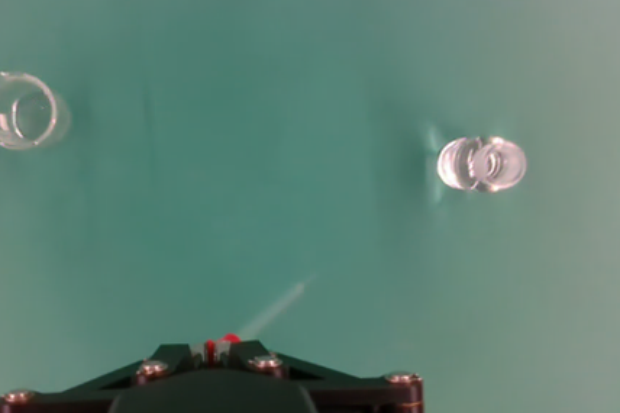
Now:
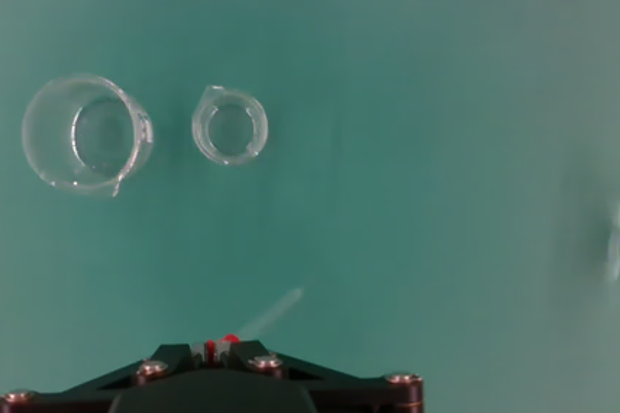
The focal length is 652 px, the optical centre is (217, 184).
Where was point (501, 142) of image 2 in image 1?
[305, 84]
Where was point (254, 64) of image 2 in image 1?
[46, 43]
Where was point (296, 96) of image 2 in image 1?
[95, 69]
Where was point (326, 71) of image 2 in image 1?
[121, 40]
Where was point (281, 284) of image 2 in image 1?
[114, 262]
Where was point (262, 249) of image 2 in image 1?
[89, 230]
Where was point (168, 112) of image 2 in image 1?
out of view
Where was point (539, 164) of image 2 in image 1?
[345, 99]
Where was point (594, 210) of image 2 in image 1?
[405, 136]
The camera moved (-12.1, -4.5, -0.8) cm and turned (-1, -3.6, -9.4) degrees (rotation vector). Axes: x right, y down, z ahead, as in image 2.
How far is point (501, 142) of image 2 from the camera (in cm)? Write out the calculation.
In image 1: (305, 84)
Lens distortion: small
With the camera's turn undone = (305, 84) rotated by (1, 3.6, 9.4) degrees = (364, 91)
Parallax in x = 364 − 501 = -137 px
Pixels from centre = 364 − 217 = 147 px
Depth = (focal length × move right − pixels from centre × move ahead) / parallax = (652 × (-12.1) − 147 × (-0.8)) / (-137) = (-7889.2 − (-117.6)) / (-137) = -7771.6 / (-137) = 56.7 cm
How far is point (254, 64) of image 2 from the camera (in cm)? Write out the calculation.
In image 1: (46, 43)
Lens distortion: small
With the camera's turn undone = (46, 43) rotated by (1, 3.6, 9.4) degrees = (114, 11)
Parallax in x = 114 − 254 = -140 px
Pixels from centre = 114 − 217 = -103 px
Depth = (focal length × move right − pixels from centre × move ahead) / parallax = (652 × (-12.1) − (-103) × (-0.8)) / (-140) = (-7889.2 − 82.4) / (-140) = -7971.6 / (-140) = 56.9 cm
